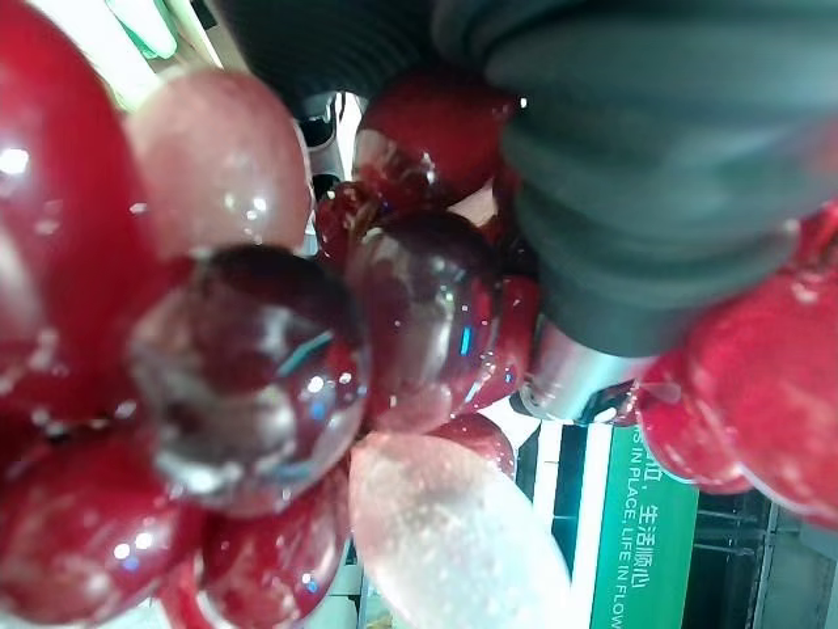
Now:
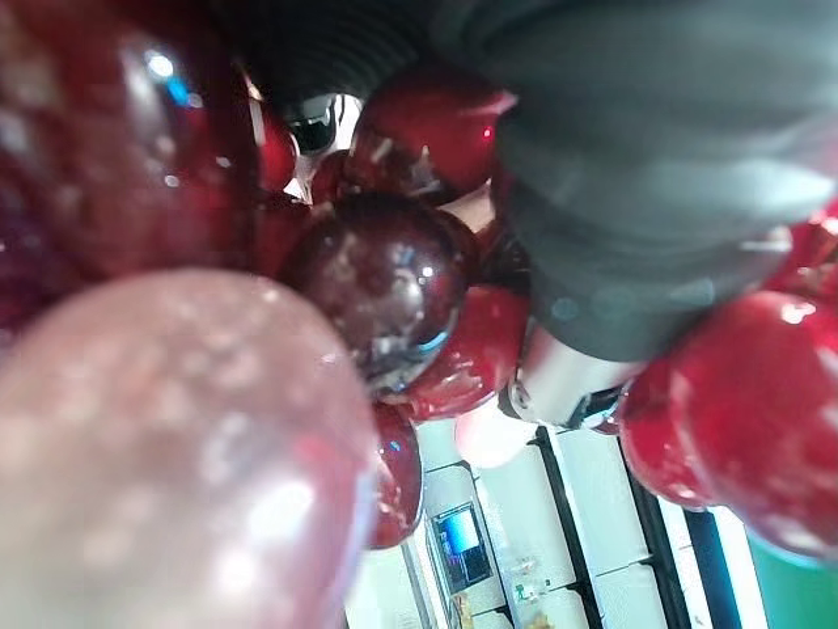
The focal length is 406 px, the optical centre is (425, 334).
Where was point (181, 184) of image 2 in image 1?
[60, 227]
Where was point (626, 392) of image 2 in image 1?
on the gripper
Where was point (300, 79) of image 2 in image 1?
on the gripper
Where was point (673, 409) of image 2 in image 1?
on the gripper
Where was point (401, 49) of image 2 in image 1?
on the gripper
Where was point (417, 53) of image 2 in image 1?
on the gripper
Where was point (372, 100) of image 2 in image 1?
on the gripper
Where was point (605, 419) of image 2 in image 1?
on the gripper
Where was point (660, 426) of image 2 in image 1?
on the gripper
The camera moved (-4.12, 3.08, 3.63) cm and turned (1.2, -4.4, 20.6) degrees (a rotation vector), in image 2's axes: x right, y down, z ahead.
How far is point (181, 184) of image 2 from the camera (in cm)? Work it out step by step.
Same point in image 1: (60, 227)
Lens distortion: small
Corrected for the turn = (60, 227) rotated by (-1.2, 4.4, -20.6) degrees = (102, 363)
Shift in y = 363 − 184 = 179 px
Pixels from centre = 363 − 334 = 29 px
Depth = (focal length × move down − pixels from centre × move ahead) / shift = (406 × 3.08 − 29 × 3.63) / 179 = (1250.48 − 105.27) / 179 = 1145.21 / 179 = 6.4 cm
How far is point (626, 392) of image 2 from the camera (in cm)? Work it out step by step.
Same point in image 1: it moves with the camera, so can't triangulate
Depth by eye ≈ 7.3 cm
